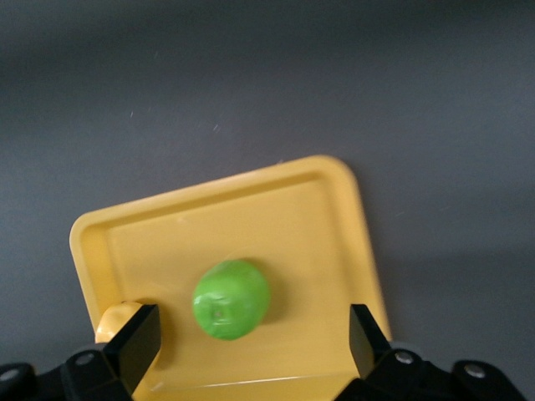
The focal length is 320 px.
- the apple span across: 0.079 m
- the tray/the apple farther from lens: The tray
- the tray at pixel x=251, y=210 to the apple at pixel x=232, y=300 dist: 0.100 m
